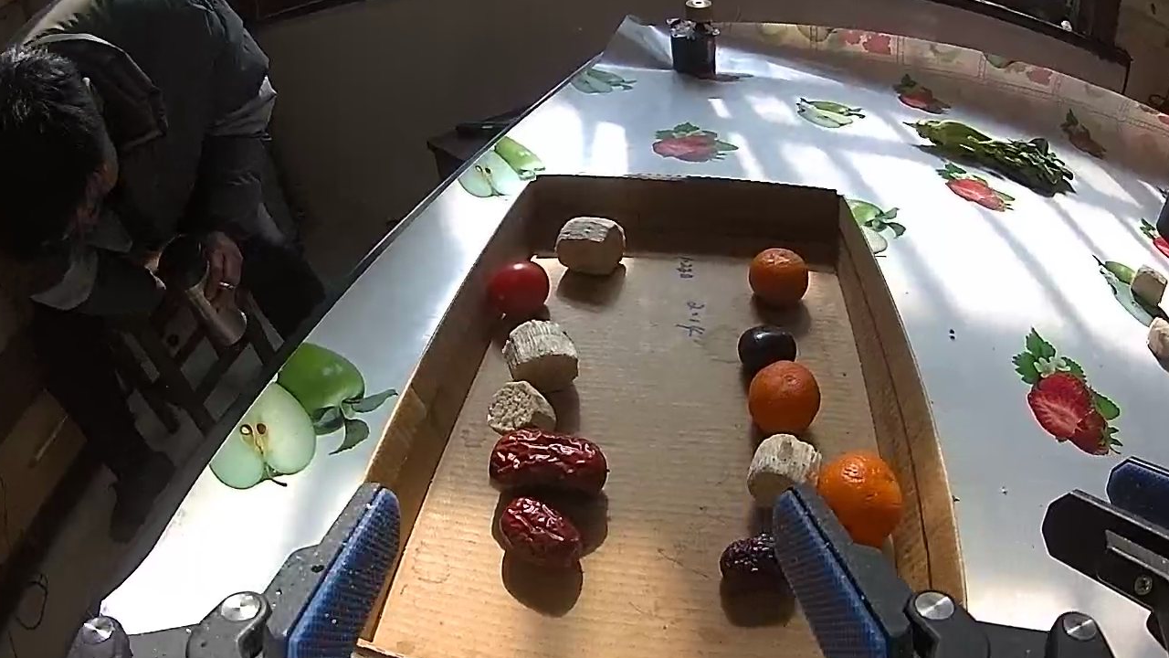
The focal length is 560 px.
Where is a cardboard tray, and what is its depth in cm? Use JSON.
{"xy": [637, 633], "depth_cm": 17.2}
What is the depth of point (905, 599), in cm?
7.2
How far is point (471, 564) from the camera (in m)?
0.197
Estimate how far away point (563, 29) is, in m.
1.276
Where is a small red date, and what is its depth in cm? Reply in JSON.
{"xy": [526, 456], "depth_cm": 20.3}
